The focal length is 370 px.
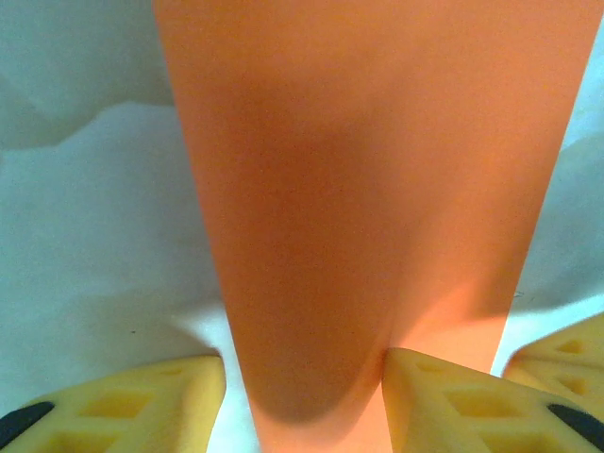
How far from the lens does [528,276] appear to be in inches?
4.56

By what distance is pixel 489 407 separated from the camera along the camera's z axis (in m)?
0.071

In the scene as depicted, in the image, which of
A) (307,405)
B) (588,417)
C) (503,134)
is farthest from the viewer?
(307,405)

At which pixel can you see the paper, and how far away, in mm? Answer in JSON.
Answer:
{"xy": [377, 189], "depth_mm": 79}

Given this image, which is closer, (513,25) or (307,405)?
(513,25)

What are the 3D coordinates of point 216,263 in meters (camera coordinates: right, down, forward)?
(-0.016, 0.007, 0.075)

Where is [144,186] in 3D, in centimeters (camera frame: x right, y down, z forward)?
(-2.5, -0.7, 6.2)

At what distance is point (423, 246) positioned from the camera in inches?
3.64

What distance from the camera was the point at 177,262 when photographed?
0.072 metres

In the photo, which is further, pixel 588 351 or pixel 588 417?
pixel 588 351

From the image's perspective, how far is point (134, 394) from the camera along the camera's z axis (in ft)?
0.235

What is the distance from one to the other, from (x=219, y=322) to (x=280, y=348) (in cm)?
1.9

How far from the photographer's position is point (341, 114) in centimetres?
6.8

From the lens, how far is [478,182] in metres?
0.088

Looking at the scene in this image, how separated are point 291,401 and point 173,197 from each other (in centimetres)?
6.9

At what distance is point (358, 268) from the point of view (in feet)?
0.287

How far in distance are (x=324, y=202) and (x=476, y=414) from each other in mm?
52

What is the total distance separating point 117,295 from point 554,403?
0.082m
